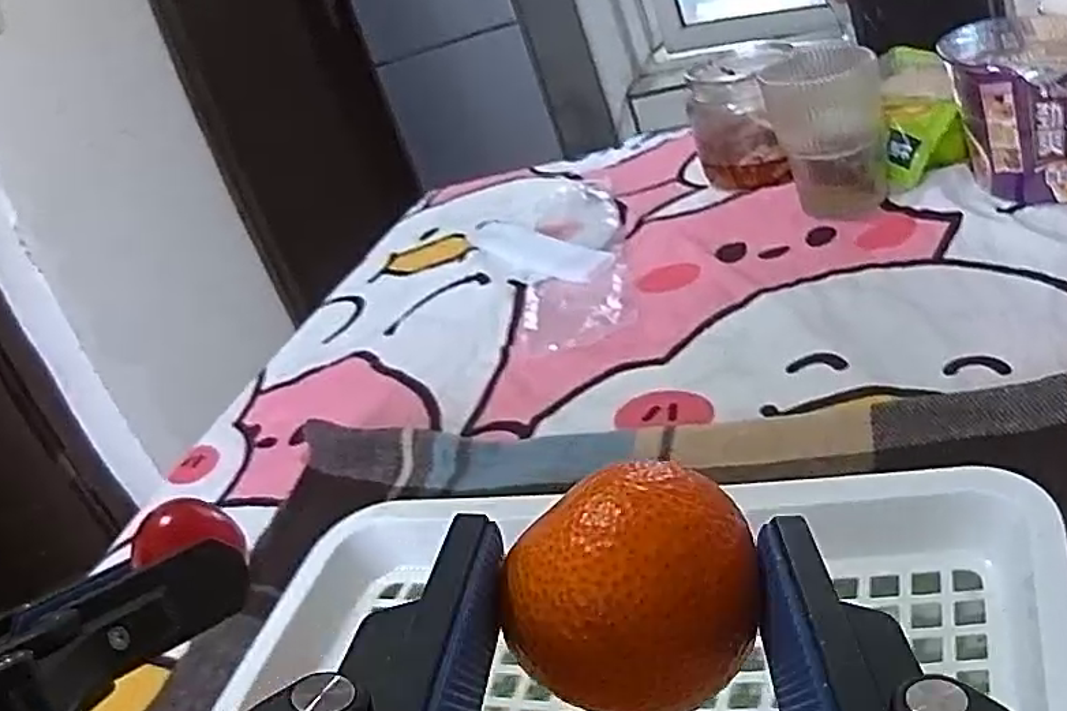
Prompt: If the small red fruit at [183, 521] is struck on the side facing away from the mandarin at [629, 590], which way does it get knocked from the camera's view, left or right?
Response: right

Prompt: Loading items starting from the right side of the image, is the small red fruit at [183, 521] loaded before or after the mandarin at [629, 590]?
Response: after

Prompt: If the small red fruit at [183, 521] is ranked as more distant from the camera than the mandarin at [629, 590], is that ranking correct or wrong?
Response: correct

